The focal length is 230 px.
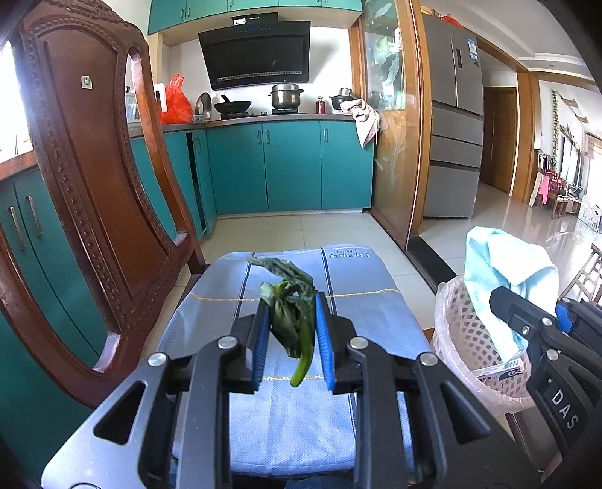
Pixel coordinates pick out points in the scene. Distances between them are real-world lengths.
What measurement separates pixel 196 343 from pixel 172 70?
2485 mm

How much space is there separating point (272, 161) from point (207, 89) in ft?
3.524

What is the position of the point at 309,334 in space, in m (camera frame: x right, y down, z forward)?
(0.009, 0.046, 0.109)

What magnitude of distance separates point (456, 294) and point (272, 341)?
0.311 meters

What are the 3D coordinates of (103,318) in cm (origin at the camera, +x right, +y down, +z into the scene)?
(-22.3, 9.0, 19.4)

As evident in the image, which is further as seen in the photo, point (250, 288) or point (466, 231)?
point (466, 231)

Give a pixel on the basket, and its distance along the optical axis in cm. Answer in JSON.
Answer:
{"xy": [463, 339], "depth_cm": 36.1}

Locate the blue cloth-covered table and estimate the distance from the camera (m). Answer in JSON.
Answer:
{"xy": [358, 309], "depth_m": 0.364}

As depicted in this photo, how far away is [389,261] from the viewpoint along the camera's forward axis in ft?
4.075

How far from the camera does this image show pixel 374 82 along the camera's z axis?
142.4 cm

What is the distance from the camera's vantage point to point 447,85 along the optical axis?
1.178 m

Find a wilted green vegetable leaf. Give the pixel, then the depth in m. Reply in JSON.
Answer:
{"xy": [292, 305], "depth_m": 0.113}

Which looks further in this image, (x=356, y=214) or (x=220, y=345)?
(x=356, y=214)

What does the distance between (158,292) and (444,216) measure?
212.6 centimetres

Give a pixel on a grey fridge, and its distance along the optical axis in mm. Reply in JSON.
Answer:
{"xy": [452, 124], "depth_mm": 1332}

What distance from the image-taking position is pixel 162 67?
141.1 centimetres

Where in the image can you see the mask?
(500, 263)

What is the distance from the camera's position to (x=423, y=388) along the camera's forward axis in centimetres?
5.2

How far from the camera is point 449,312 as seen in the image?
28.0 cm

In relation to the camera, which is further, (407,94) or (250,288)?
(407,94)

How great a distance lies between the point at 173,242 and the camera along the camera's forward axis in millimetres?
374

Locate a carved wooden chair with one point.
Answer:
(94, 181)

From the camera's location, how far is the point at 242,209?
180.0 centimetres
